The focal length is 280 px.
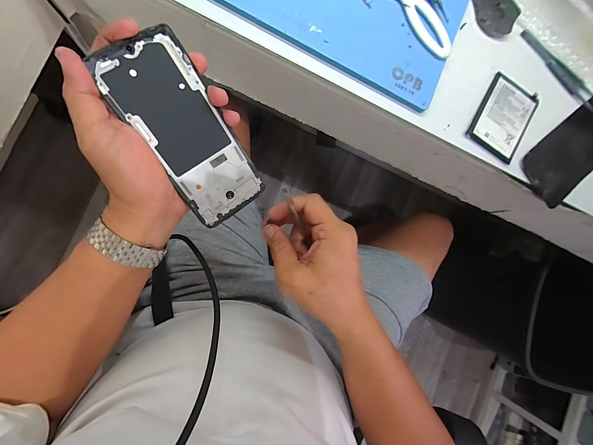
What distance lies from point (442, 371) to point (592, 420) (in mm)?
428

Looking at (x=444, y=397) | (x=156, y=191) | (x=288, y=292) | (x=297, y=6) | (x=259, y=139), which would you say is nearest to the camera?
(x=156, y=191)

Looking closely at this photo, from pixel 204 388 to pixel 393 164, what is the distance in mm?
376

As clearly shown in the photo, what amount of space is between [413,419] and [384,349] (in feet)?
0.267

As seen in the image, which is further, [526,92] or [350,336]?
[526,92]

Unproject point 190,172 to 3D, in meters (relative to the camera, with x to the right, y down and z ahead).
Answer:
(-0.096, -0.045, 0.252)

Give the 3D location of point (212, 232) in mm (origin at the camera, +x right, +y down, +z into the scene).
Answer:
(-128, 15, 425)

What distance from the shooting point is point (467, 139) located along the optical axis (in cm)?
32.1

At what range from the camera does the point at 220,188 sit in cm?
26.8

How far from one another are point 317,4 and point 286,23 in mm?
41

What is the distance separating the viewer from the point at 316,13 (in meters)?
0.288

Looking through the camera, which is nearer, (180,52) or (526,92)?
(180,52)

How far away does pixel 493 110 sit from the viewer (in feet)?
1.071

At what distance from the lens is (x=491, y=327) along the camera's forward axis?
81.1cm

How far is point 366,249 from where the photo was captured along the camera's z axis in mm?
550

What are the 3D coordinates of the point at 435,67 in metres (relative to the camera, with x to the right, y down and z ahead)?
(0.155, -0.173, 0.312)

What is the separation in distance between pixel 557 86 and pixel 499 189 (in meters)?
0.142

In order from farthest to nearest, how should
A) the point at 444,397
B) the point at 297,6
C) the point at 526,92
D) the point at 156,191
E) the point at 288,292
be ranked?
the point at 444,397 > the point at 526,92 > the point at 297,6 > the point at 288,292 > the point at 156,191

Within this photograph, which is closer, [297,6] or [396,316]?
[297,6]

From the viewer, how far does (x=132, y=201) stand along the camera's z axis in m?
0.219

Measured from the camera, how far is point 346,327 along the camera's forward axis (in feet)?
0.868

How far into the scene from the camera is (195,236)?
0.412 meters

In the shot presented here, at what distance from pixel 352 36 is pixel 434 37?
0.096 meters
